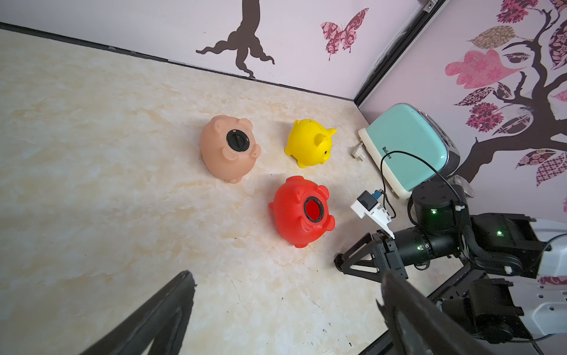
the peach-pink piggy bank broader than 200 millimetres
no
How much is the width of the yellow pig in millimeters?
approximately 109 millimetres
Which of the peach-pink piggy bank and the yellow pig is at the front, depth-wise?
the peach-pink piggy bank
